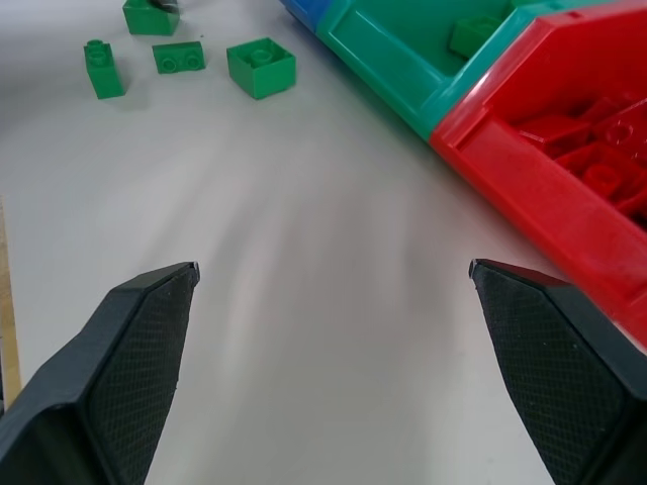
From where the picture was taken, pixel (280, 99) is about 25 centimetres away.
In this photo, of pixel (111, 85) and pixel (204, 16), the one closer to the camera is pixel (111, 85).
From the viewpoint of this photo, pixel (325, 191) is 21 centimetres away.
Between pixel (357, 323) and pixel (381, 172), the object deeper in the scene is pixel (381, 172).
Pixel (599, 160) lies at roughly 17 centimetres from the camera.
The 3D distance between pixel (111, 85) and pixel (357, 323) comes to 20 centimetres.
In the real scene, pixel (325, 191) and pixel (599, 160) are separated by 13 centimetres, point to point.
